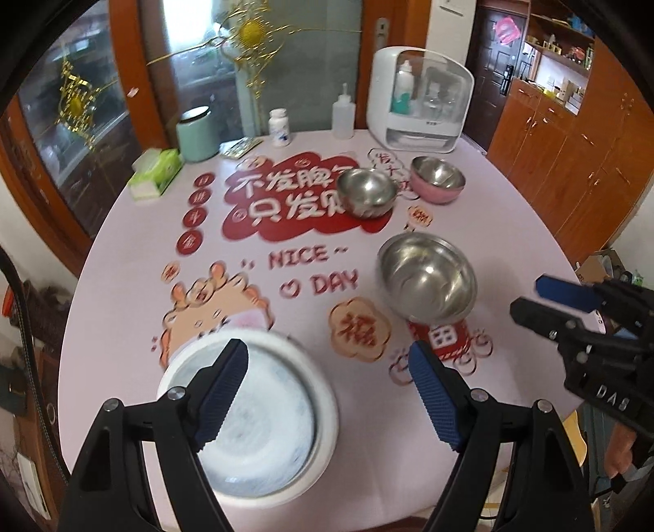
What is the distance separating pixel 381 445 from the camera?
0.24 m

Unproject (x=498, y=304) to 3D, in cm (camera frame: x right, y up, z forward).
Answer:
(29.4, -4.5, 35.2)

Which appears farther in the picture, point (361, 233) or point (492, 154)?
point (492, 154)

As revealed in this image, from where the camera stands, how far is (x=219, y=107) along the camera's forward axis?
0.57m

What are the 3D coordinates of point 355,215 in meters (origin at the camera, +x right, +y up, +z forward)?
(0.052, 0.108, 0.427)

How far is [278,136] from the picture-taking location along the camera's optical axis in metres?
0.57

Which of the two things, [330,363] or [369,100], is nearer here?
[330,363]

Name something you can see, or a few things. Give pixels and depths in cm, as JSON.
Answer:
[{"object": "mint canister", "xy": [198, 135], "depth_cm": 51.0}, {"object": "pink bowl", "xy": [437, 178], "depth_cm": 47.7}, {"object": "small steel bowl", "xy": [366, 190], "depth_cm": 44.3}, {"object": "pill bottle", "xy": [279, 126], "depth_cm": 55.0}, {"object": "squeeze bottle", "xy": [342, 117], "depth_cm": 57.9}, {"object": "tissue box", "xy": [157, 174], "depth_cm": 46.6}]

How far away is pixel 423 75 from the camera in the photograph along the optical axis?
17.81 inches

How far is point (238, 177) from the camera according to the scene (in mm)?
521

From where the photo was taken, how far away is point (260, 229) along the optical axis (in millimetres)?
427

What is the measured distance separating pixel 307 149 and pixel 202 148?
282mm

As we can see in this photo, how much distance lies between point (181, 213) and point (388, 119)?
0.53 metres

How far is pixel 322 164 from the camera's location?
550 millimetres

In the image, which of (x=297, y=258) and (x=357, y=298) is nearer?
(x=357, y=298)

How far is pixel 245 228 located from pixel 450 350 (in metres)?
0.39

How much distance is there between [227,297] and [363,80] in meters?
0.68

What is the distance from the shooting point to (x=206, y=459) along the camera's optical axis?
21.3cm
